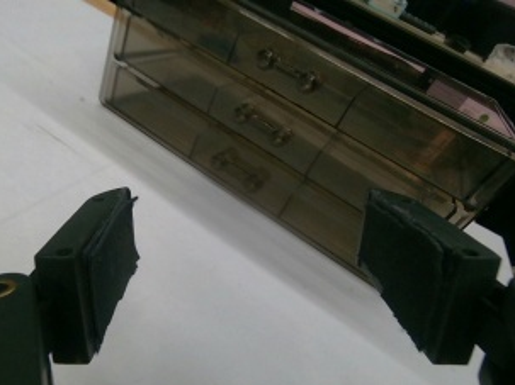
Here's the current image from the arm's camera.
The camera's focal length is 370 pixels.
**Width of the drawer near <279, 128> please. Give it in mm.**
about 27 millimeters

**What is the true length of the drawer near <279, 128>, not its size in pixels? Give it in mm.**
about 67 millimeters

**depth of the drawer near <279, 128>
Give it in mm.**
about 207 millimeters

